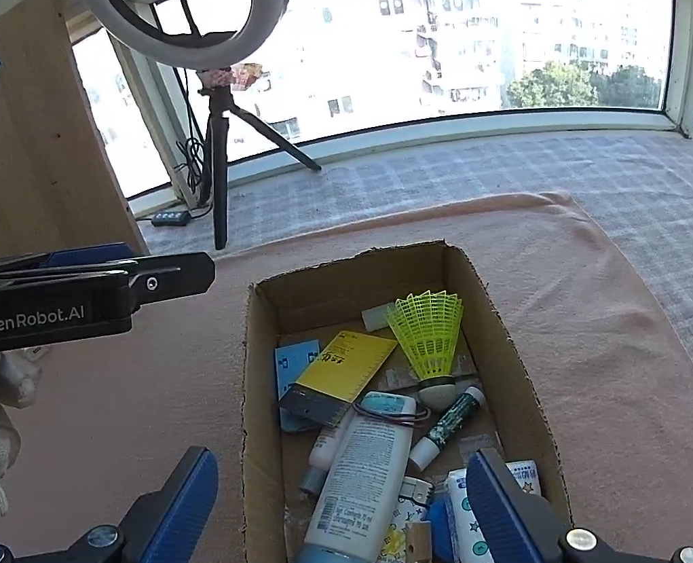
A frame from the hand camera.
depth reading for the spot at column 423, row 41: 55 cm.
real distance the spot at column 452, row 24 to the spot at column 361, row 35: 14 cm.
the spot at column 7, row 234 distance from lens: 46 cm.
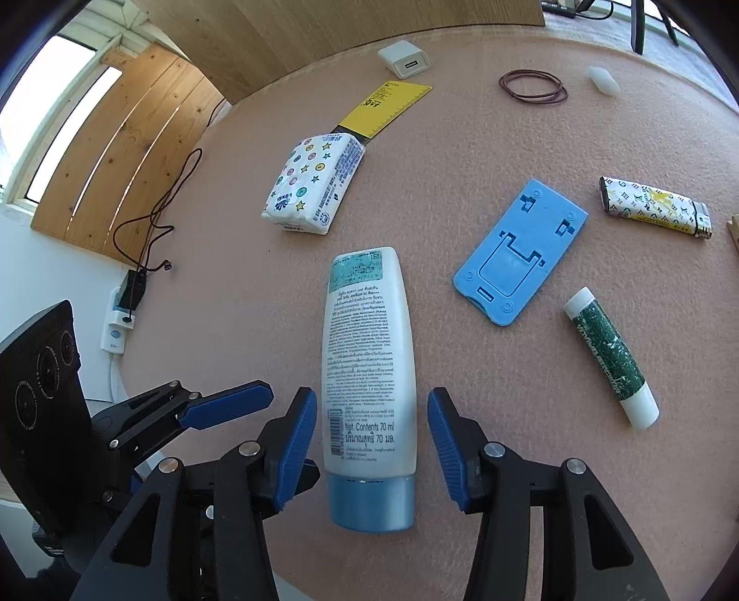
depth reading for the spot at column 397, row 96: 19 cm.
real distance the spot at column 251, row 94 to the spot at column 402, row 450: 58 cm.
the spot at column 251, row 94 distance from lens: 37 cm.
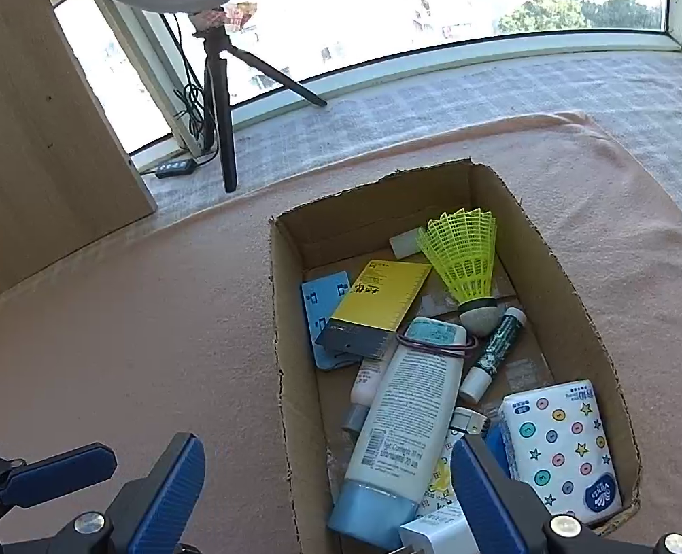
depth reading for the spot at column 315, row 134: 51 cm.
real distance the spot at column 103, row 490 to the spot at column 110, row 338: 16 cm.
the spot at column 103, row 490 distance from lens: 27 cm.
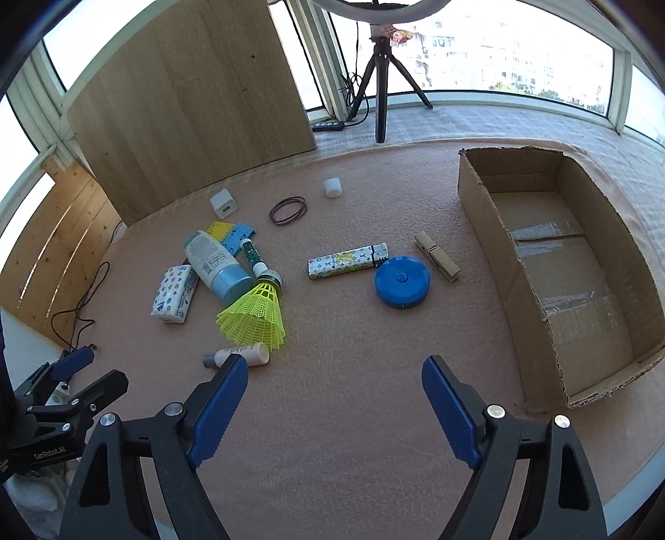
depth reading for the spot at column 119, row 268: 42 cm.
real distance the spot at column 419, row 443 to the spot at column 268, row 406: 13 cm.
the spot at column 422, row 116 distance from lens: 40 cm.
